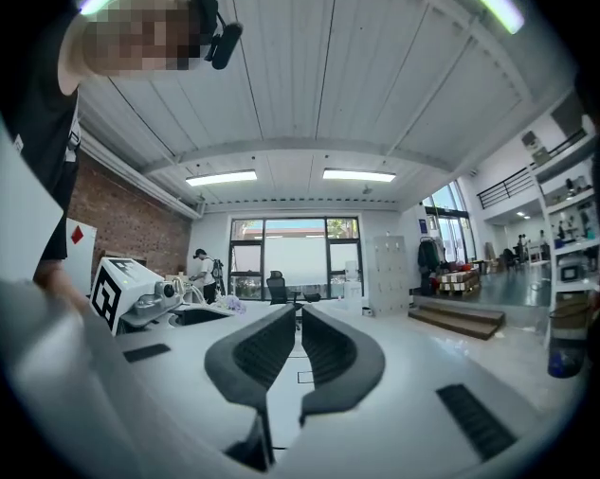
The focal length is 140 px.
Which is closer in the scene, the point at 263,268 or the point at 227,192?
the point at 227,192

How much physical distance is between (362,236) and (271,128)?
3.127m

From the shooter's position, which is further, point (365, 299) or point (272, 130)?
point (365, 299)

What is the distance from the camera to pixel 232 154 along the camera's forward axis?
5.414 ft

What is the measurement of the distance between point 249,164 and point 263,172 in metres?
0.309

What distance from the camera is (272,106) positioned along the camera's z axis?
119.6 centimetres

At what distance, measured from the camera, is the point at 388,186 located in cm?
279.5

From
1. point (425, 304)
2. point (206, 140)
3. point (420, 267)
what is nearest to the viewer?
point (206, 140)

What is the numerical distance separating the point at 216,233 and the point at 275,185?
6.740ft

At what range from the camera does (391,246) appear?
115.06 inches

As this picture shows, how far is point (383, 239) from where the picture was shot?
2.955 metres

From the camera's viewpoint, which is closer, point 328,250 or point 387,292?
point 387,292

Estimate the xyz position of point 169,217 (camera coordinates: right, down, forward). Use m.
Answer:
(-2.988, -0.492, 2.567)

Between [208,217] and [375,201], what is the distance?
4.619 meters

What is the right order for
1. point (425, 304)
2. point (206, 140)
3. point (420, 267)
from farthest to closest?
1. point (420, 267)
2. point (425, 304)
3. point (206, 140)

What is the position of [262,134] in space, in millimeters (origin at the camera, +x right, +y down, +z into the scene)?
(-500, -1373, 1585)

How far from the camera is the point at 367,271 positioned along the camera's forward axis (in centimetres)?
319.7

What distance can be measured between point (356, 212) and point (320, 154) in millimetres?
2090

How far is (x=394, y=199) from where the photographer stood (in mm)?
3373

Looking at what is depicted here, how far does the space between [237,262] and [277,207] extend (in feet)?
5.830

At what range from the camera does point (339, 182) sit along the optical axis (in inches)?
106.54

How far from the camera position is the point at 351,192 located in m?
3.130

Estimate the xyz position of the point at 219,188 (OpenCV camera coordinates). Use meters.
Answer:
(-1.752, -1.095, 2.760)
